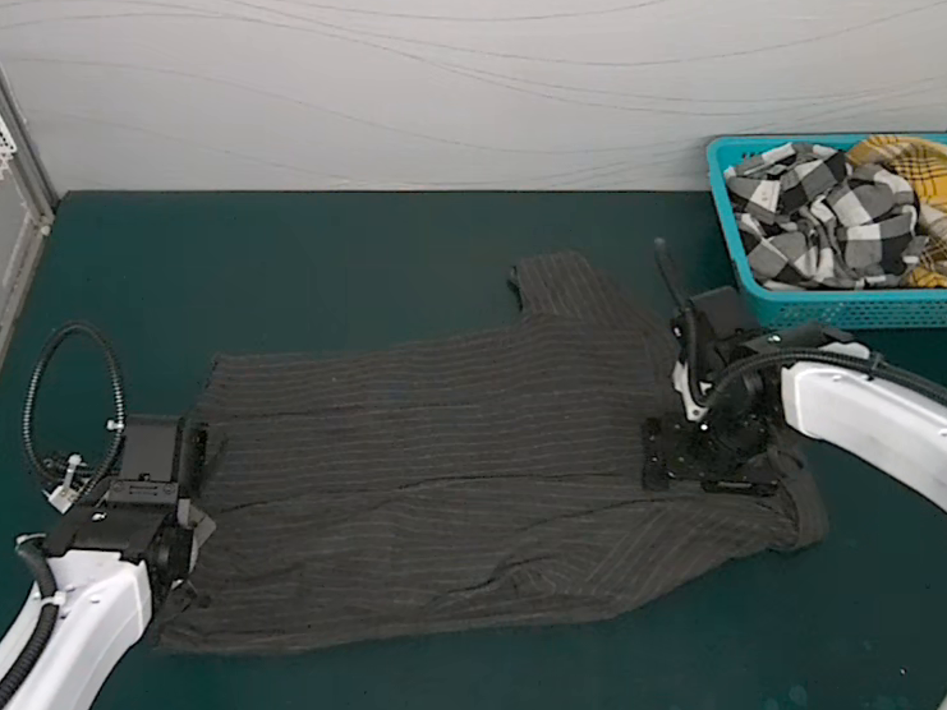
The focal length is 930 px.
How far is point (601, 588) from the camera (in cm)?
87.7
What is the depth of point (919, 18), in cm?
107.4
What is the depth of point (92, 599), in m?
0.551
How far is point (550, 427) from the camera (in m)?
1.016
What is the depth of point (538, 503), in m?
0.955
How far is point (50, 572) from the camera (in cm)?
56.8
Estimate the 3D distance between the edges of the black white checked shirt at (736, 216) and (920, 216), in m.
0.200
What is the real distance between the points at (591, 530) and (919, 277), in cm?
49.8
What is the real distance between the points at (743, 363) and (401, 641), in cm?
41.7
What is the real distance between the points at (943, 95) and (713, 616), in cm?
71.2
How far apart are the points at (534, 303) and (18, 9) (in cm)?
67.5
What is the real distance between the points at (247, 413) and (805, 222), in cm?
69.2
